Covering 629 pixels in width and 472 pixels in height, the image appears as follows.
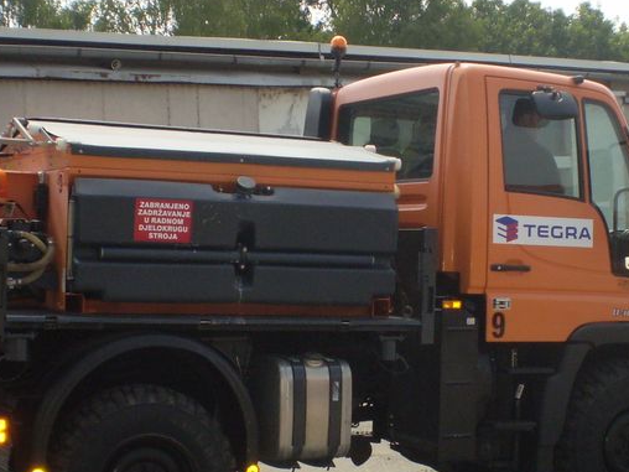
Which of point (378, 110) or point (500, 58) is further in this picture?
point (500, 58)

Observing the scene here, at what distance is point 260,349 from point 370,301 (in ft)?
2.10

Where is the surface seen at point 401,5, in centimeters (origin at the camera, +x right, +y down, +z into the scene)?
(379, -996, 5386)

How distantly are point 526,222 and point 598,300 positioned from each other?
70 centimetres

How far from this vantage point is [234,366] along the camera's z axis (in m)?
6.32

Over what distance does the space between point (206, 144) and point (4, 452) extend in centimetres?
181

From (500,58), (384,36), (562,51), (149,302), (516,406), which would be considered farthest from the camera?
(562,51)

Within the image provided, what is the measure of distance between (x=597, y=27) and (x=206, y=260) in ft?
224

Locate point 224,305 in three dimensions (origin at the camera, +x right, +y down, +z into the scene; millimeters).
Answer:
(-449, 348, 6182)

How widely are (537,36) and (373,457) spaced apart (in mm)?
60562

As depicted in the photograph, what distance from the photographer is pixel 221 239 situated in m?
6.07

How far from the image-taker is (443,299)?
6829 millimetres

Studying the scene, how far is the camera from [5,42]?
1321 centimetres

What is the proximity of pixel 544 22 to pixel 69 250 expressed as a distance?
2583 inches

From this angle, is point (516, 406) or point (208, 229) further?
point (516, 406)

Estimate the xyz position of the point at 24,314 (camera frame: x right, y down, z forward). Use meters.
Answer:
(-1.34, 0.36, 5.72)

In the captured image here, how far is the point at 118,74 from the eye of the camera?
1385 centimetres

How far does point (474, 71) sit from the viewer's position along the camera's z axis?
22.7 feet

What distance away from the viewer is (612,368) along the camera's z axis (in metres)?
7.29

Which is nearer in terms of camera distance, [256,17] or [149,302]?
[149,302]

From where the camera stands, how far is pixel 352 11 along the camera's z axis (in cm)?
5300

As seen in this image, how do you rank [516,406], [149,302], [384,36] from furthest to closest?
[384,36]
[516,406]
[149,302]

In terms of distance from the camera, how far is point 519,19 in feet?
228
